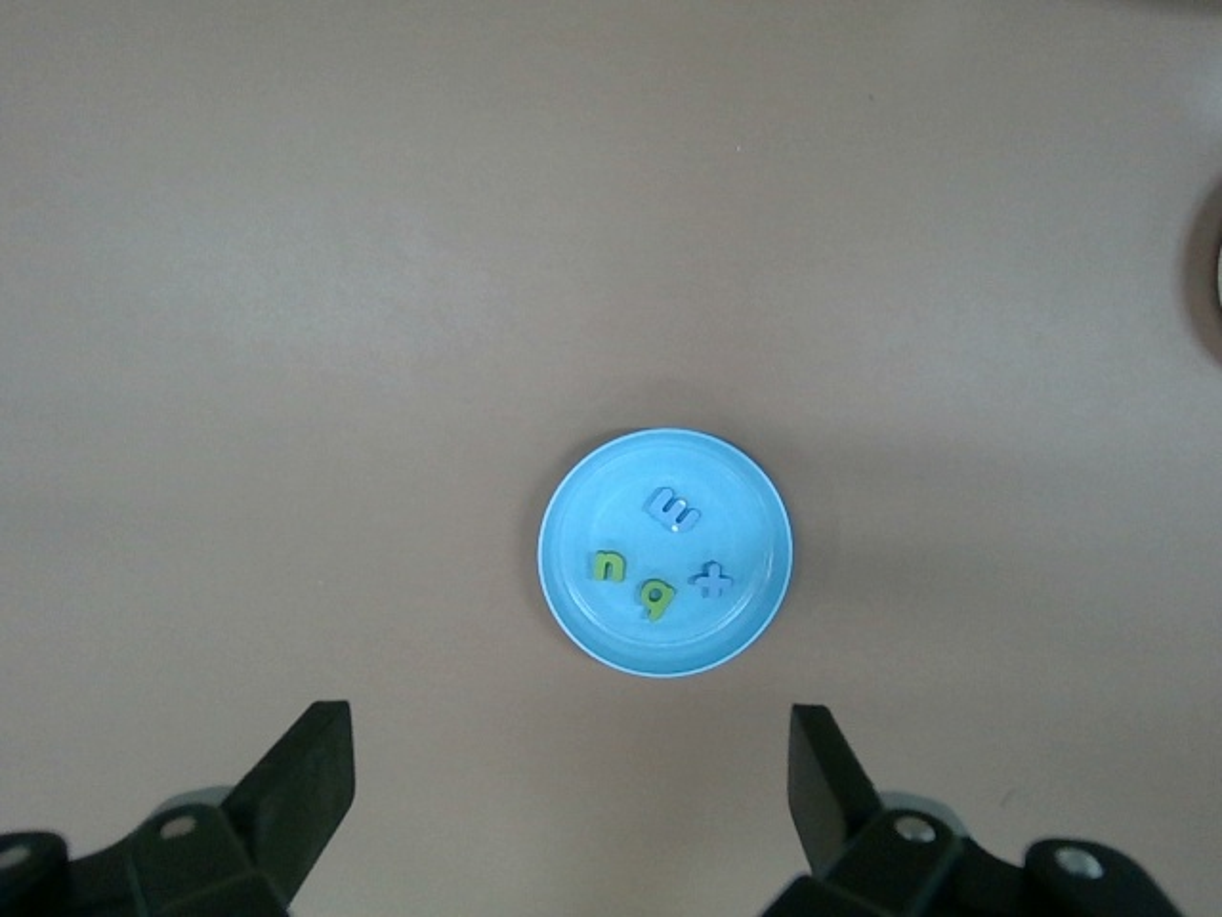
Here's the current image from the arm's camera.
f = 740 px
### Can I get the width of the blue plate at x=669, y=535, in cm? No need to be exact. Answer in JSON.
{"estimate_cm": 20}

